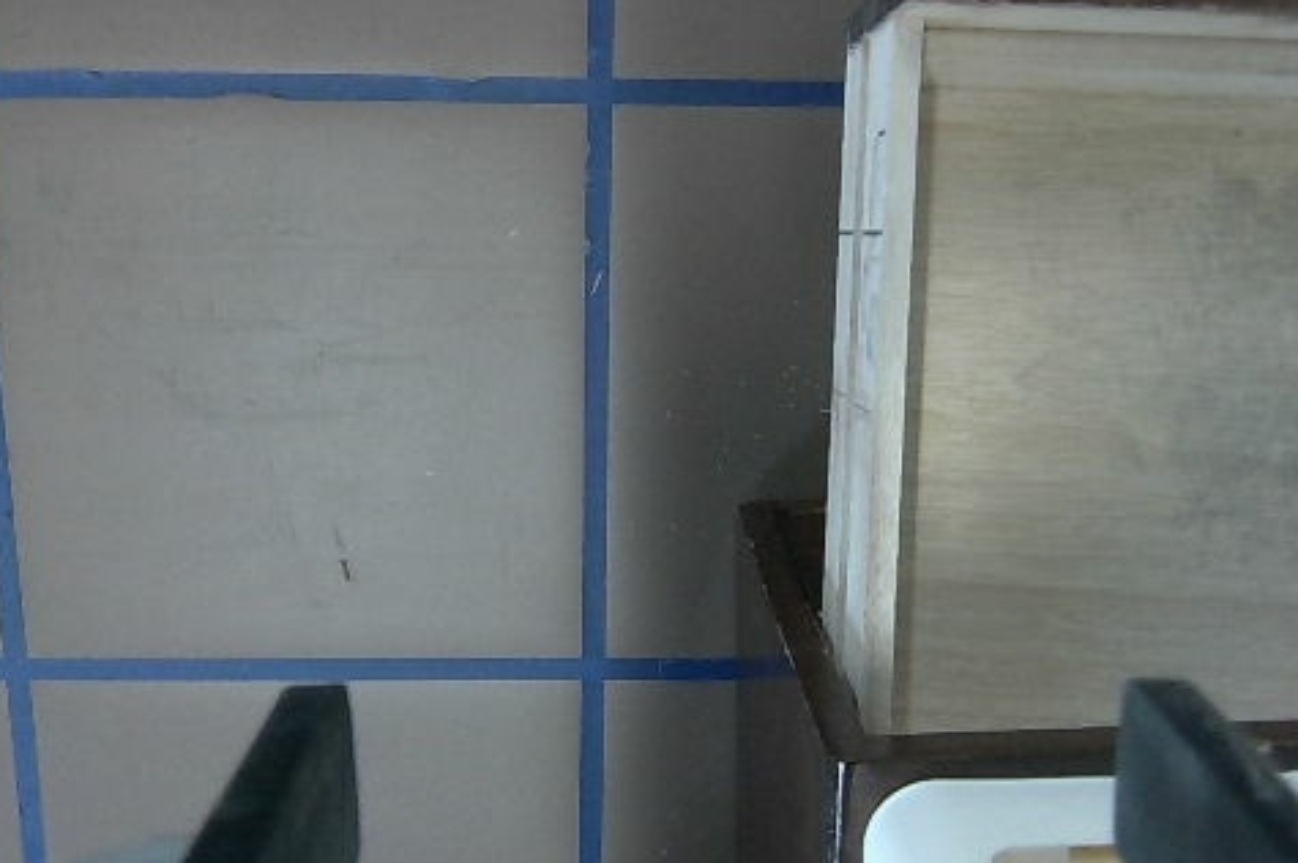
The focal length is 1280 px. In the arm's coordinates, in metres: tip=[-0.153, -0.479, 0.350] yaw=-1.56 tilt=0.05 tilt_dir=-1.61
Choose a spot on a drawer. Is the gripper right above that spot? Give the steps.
Drawer: pixel (1198, 361)
Spot straight below the gripper: (652, 298)
Error right in the image ≈ 0.163 m
Error up in the image ≈ -0.006 m
Image right, in the arm's axes = (cos(yaw), sin(yaw)) = (cos(-1.56), sin(-1.56)) = (0.011, -1.000)
Image up, in the arm's axes = (-sin(yaw), cos(yaw)) = (1.000, 0.011)
Move = error right × image right + error up × image up = 0.163 × (0.011, -1.000) + (-0.006) × (1.000, 0.011) = (-0.004, -0.163) m
Goal = tip + move = (-0.153, -0.479) + (-0.004, -0.163) = (-0.157, -0.642) m
Length of the move = √((-0.004)² + (-0.163)²) = 0.163 m
Lined up (within 0.02 m)? 0.163 ≥ 0.02, so no
